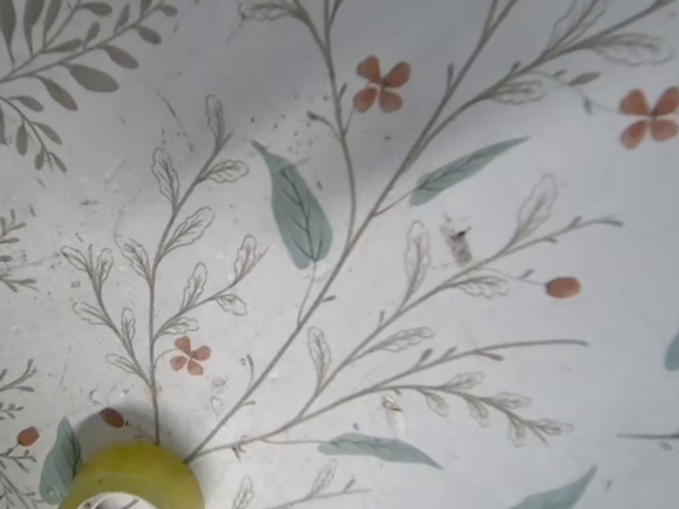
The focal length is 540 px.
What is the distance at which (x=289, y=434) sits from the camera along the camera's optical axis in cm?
16.7

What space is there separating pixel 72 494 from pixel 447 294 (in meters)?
0.12

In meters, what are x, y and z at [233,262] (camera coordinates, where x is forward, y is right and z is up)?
(0.153, -0.031, -0.002)

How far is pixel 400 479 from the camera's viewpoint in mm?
174

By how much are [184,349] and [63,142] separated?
6.7cm

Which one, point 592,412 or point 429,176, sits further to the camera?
point 592,412

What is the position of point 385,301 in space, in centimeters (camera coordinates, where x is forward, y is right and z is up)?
(16.0, 1.1, -1.2)

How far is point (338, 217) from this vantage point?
153 millimetres

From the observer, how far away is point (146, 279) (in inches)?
5.94

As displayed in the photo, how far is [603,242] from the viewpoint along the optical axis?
0.16 m

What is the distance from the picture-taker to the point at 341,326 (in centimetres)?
16.1

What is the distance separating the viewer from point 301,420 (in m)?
0.17

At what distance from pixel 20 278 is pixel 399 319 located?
0.370ft

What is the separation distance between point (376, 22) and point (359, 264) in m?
0.06

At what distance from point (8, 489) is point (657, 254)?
0.20 m

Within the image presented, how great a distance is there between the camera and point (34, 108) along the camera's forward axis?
13.6cm

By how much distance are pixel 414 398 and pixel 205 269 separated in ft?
0.23

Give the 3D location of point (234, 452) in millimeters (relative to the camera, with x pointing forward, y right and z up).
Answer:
(167, -33, -58)

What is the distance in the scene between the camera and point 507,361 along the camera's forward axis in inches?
6.61
